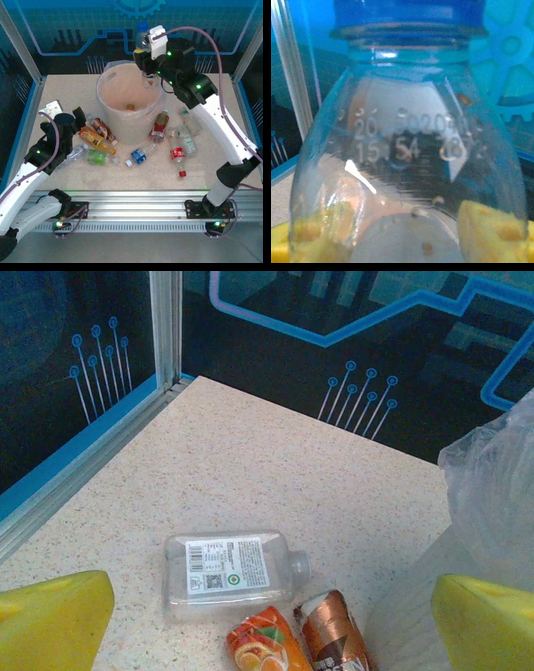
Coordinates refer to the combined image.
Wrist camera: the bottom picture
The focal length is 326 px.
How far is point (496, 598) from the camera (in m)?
0.073
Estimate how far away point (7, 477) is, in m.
0.416
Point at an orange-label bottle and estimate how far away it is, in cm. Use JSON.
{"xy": [259, 646], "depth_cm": 29.3}
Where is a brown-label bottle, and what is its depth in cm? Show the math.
Pixel: (334, 638)
Endpoints: (306, 645), (357, 628)
Size in the image = √((357 − 306)² + (645 − 628)²) = 54 px
Real size ≈ 5.4 cm
Depth = focal length × real size / size in the image = 326 × 5.4 / 54 = 32.6 cm
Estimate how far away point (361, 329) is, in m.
0.507
